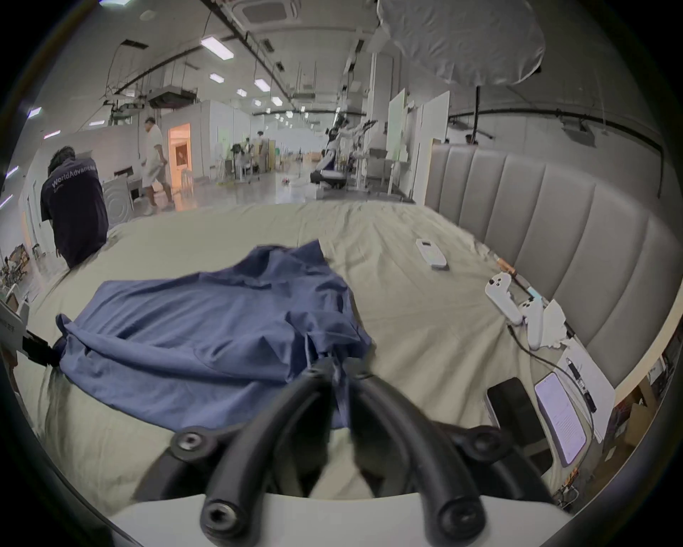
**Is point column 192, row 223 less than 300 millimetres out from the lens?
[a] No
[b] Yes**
[a]

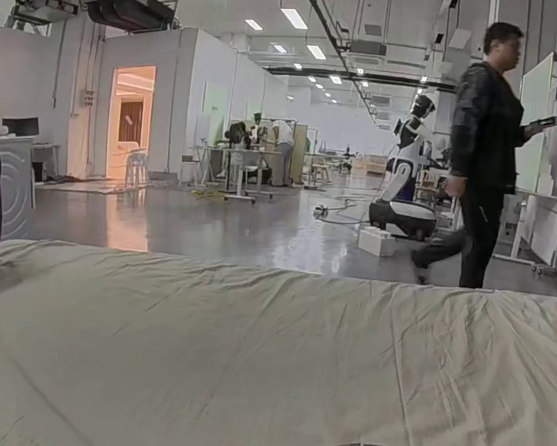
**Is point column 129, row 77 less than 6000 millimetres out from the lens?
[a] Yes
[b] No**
[b]

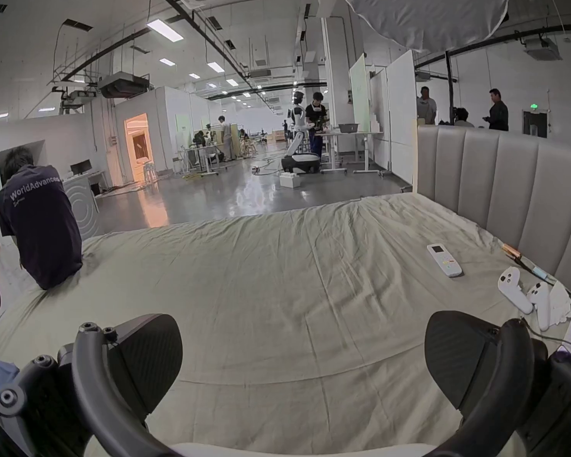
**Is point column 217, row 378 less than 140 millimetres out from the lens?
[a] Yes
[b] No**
[b]

